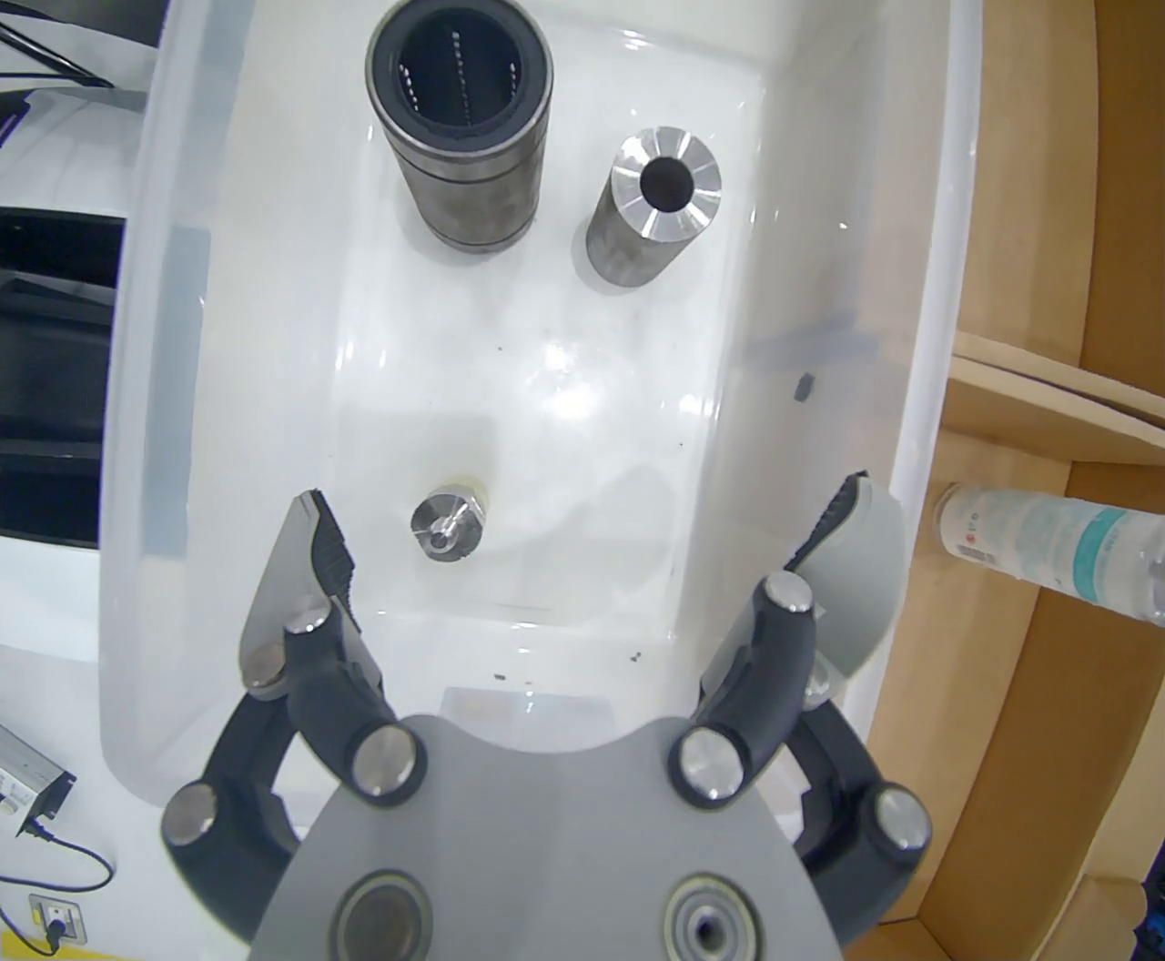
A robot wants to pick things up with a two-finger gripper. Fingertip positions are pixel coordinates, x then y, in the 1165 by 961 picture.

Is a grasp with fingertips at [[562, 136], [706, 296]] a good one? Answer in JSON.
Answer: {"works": false, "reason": "blocked"}

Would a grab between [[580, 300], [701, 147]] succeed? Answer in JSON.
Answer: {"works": true}

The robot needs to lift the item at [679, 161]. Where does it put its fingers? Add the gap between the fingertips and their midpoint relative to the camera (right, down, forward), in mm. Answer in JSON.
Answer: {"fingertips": [[598, 159], [684, 282]], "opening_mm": 58, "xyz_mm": [28, -96, 170]}

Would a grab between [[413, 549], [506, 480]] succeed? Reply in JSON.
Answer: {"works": true}

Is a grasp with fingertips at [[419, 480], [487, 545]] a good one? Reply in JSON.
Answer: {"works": true}

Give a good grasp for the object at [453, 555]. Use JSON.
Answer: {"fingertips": [[403, 482], [507, 538]]}

